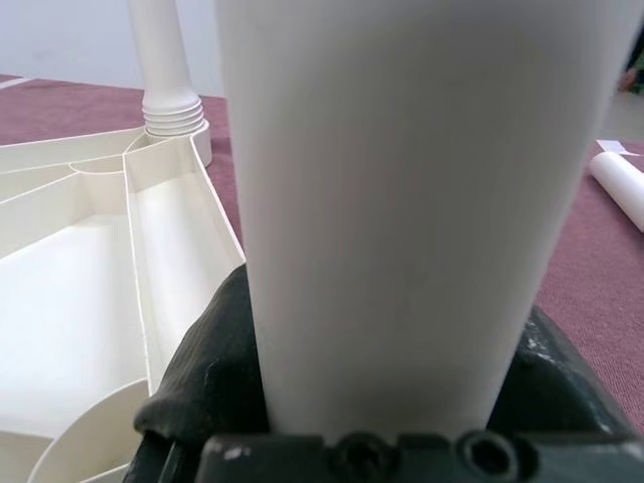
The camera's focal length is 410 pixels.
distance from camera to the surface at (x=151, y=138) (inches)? approximately 13.1 inches
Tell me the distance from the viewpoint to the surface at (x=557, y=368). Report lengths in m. approximately 0.060 metres
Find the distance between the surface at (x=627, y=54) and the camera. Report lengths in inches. approximately 1.8 inches
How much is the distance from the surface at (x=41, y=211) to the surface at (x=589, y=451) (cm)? approximately 30.1 centimetres
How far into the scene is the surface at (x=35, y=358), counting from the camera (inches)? approximately 7.2 inches
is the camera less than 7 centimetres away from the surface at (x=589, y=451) yes
